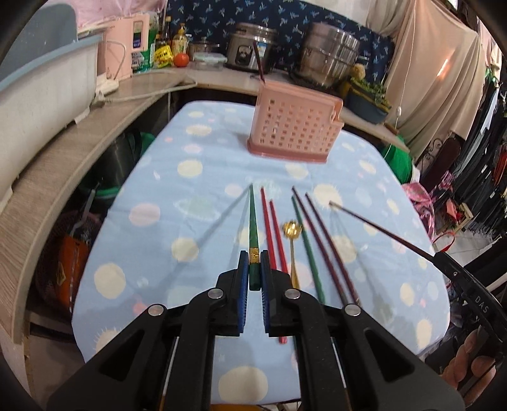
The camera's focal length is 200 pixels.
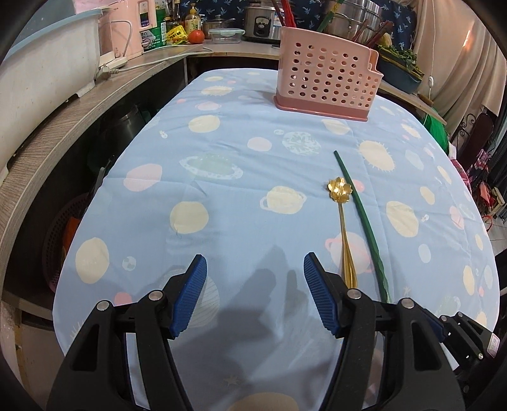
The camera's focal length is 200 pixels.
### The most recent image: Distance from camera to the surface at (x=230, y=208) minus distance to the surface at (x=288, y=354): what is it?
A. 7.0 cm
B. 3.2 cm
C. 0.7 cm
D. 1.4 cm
A

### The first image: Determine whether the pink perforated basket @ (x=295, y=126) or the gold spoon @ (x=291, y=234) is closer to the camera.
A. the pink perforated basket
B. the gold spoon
B

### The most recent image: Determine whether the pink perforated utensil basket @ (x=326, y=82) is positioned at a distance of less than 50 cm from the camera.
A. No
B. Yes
B

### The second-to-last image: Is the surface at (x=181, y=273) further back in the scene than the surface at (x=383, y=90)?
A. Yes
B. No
B

